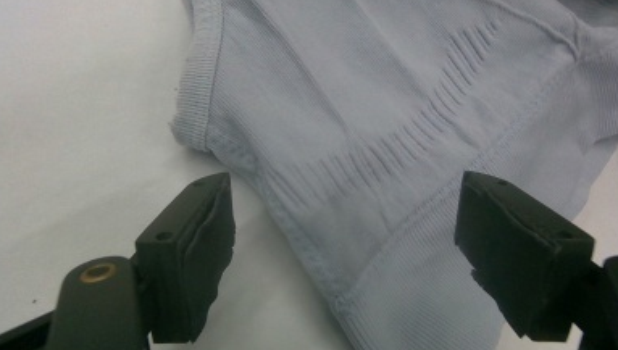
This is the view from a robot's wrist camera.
Say the depth of the spot at (71, 263).

about 4.4 inches

Tell me the distance from the viewpoint to the spot at (531, 139).

about 6.7 inches

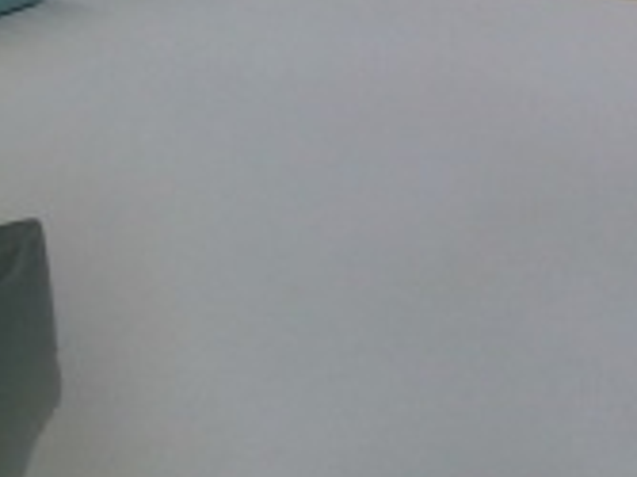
Say the depth of the spot at (501, 97).

about 13.5 inches

Tell me the distance from the viewpoint to the spot at (97, 345).

about 9.1 inches

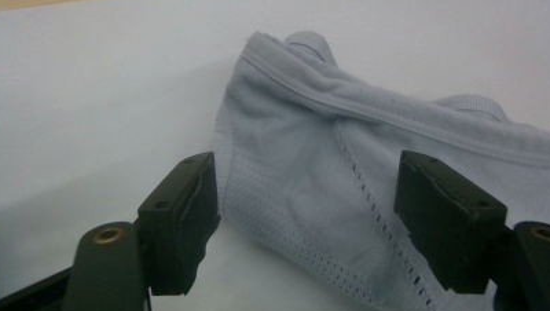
Say the depth of the spot at (458, 22).

about 11.2 inches

Tell me the distance from the viewpoint to the spot at (277, 266).

about 6.2 inches

